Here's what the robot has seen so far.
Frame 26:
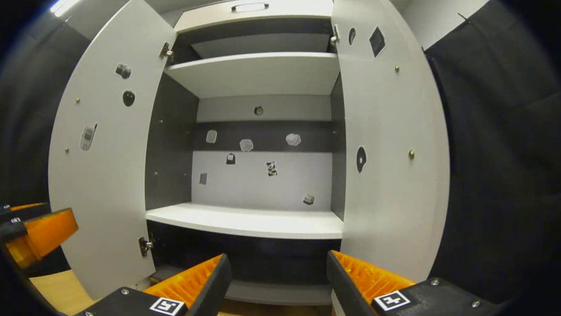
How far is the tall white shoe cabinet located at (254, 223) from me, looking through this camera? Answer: around 44.3 cm
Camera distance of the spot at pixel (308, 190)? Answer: around 66.2 cm
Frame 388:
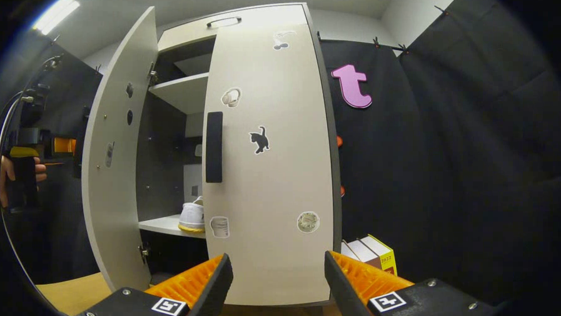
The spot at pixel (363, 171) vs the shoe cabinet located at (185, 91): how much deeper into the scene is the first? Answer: around 29.5 cm
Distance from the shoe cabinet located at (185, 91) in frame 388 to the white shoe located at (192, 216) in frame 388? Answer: around 42.8 cm
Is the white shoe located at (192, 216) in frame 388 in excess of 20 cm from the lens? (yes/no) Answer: yes
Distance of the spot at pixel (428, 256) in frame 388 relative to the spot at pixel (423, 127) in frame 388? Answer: around 74.5 cm
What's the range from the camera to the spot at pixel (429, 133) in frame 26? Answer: around 12.9 cm
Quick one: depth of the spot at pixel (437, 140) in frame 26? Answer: around 12.0 cm
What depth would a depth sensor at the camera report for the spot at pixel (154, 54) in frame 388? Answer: around 47.0 cm
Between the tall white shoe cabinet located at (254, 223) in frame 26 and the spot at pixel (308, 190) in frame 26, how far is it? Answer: around 27.2 cm
